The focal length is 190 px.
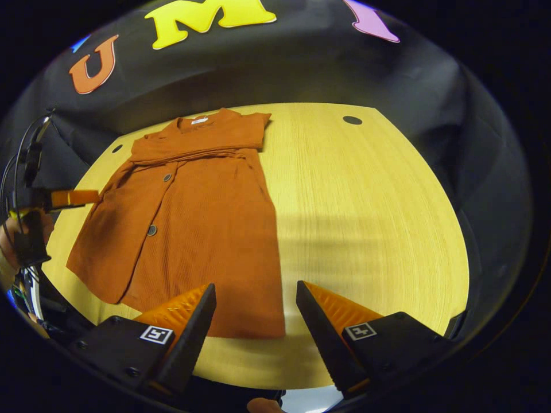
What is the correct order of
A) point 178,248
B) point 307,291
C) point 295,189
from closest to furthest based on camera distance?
point 307,291
point 178,248
point 295,189

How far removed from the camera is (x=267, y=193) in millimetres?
299

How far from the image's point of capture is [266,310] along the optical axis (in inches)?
7.35

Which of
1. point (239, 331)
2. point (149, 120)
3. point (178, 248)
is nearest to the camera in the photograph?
point (239, 331)

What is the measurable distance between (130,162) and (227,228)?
0.391 meters

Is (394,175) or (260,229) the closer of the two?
(260,229)

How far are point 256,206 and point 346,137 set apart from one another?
297 millimetres

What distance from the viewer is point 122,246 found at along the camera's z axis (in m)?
0.236

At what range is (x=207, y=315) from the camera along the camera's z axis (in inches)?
4.18

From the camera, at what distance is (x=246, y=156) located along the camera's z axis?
1.154 feet

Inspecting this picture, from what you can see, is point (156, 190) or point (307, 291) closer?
point (307, 291)

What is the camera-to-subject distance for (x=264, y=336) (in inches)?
6.49

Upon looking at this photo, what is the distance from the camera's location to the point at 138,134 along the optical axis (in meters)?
0.535

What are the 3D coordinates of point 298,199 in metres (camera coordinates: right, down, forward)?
(0.037, -0.012, 0.291)

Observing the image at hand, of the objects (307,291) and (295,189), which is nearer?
(307,291)

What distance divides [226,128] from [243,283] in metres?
0.410

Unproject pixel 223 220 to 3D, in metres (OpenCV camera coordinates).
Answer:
(-0.077, 0.024, 0.268)

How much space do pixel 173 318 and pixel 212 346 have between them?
144mm

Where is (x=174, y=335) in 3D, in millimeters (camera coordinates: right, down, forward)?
(-48, 73, 59)

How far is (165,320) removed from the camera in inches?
2.90

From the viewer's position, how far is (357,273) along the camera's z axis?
0.211 metres

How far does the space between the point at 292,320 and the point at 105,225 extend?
1.347 ft

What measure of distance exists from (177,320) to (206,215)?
0.211 metres
